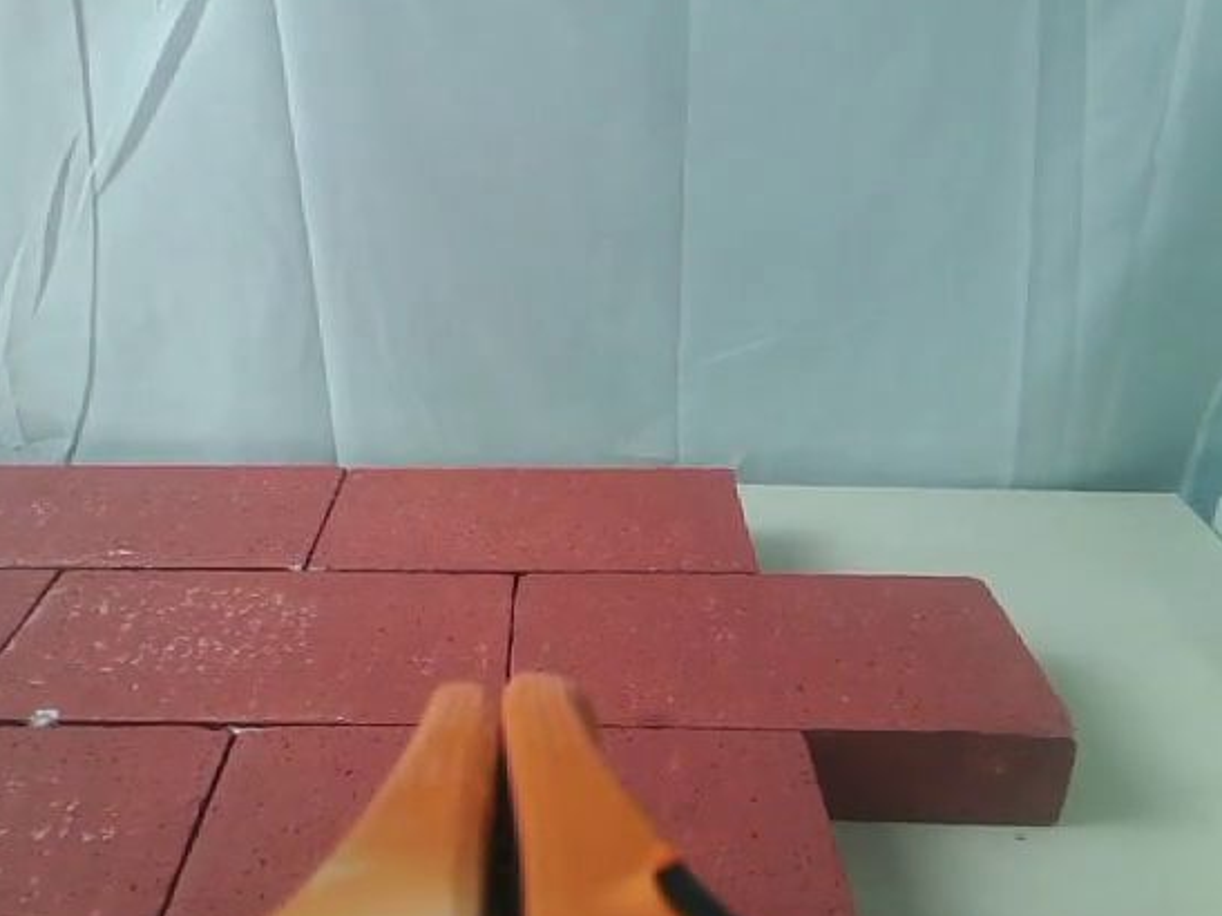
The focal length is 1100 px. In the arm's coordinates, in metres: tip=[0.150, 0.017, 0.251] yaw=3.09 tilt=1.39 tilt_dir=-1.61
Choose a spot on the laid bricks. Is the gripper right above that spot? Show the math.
Laid bricks: at (246, 640)
Spot straight below the gripper: below the image
Error right in the image ≈ -0.134 m
Error up in the image ≈ 0.327 m
Image right, in the arm's axes = (cos(yaw), sin(yaw)) = (cos(3.09), sin(3.09)) = (-0.999, 0.052)
Image up, in the arm's axes = (-sin(yaw), cos(yaw)) = (-0.052, -0.999)
Move = error right · image right + error up · image up = -0.134 · (-0.999, 0.052) + 0.327 · (-0.052, -0.999) = (0.117, -0.334) m
Goal = tip + move = (0.150, 0.017) + (0.117, -0.334) = (0.267, -0.317) m
Distance to move = √(0.117² + (-0.334)²) = 0.354 m
Lined up (within 0.02 m)? 0.354 ≥ 0.02, so no
